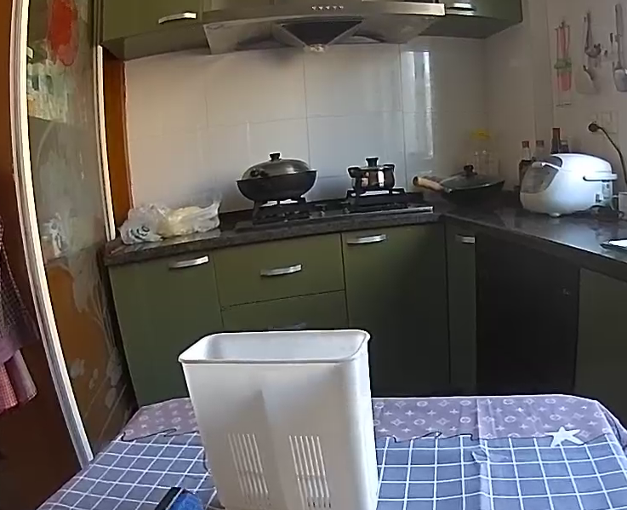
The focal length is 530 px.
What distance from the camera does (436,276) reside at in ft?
6.547

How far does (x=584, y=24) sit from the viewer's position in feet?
5.614

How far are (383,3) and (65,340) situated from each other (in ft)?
5.318

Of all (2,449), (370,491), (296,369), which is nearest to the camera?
(296,369)

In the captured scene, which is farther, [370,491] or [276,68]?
[276,68]

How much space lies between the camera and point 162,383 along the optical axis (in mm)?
1952

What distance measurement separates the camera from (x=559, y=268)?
1.171 m

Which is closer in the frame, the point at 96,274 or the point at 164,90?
the point at 96,274

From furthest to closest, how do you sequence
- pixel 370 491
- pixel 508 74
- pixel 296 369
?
pixel 508 74 → pixel 370 491 → pixel 296 369

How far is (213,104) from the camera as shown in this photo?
7.654 ft

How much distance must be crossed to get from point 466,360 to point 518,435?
1.443m

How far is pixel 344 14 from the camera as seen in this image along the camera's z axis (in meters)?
1.906

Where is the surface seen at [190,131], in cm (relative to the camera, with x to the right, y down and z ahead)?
(-57.6, -57.5, 233.4)

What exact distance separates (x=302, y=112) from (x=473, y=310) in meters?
1.224

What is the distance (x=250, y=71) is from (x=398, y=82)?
69.6 centimetres

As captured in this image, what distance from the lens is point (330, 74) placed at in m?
2.379

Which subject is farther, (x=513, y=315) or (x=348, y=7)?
(x=348, y=7)

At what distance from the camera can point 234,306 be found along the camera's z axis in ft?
6.338

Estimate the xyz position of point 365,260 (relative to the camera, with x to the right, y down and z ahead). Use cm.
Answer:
(19.3, 1.9, 195.6)

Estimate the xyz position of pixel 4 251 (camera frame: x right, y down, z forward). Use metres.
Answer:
(-0.849, -0.048, 1.260)

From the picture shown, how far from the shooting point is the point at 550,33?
1.945 metres

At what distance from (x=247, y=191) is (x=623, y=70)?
1.485m

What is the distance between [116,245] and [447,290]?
4.309ft
